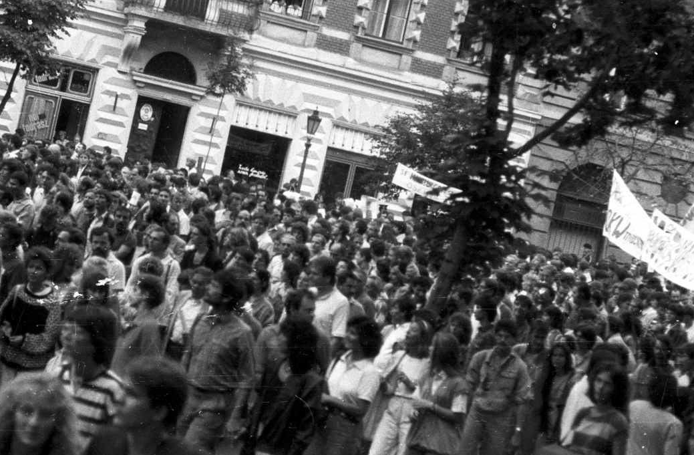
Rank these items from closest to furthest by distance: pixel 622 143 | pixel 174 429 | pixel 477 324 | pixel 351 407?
pixel 174 429, pixel 622 143, pixel 351 407, pixel 477 324

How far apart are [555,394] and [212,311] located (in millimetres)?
2828

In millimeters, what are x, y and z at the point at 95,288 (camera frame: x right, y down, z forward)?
(-1610, 390, 8093)

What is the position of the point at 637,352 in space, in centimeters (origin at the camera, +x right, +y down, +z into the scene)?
(209, 90, 920)

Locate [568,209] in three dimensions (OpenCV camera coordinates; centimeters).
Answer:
(121, -10, 696)

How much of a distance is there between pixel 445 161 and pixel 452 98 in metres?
0.50

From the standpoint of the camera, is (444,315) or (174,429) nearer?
(174,429)

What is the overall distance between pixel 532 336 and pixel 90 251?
370cm

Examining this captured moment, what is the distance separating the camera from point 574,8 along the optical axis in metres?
6.27

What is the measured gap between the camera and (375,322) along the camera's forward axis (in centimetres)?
842

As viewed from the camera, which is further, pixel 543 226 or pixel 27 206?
pixel 27 206

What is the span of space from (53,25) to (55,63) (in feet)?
0.66

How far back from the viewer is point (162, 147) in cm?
659

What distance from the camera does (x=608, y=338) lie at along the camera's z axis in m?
9.22

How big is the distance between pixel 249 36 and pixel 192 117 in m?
0.51

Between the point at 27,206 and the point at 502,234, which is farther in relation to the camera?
the point at 27,206

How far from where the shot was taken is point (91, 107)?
6.56 m

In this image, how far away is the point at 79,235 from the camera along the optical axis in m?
9.73

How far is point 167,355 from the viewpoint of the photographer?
357 inches

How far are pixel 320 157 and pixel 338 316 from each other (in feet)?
11.8

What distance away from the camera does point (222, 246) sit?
1284 cm

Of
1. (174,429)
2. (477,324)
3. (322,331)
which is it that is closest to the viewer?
(174,429)

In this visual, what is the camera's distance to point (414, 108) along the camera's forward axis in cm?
671
